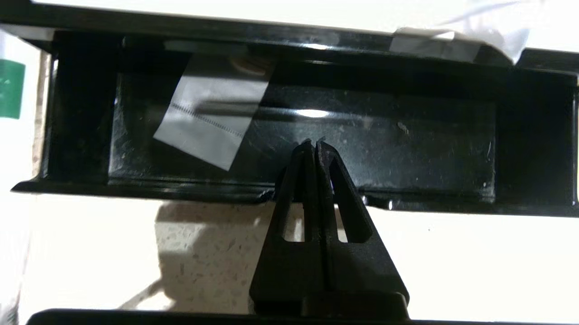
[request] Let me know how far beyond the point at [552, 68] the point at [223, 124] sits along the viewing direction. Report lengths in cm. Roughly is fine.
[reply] 5 cm
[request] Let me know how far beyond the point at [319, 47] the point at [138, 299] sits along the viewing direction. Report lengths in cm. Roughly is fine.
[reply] 5 cm
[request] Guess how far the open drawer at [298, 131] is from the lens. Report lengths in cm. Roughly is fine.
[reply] 15 cm
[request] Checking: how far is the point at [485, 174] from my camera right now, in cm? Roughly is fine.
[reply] 15 cm
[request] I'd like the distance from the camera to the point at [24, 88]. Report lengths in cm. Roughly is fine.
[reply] 14 cm
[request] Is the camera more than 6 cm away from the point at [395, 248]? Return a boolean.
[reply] true
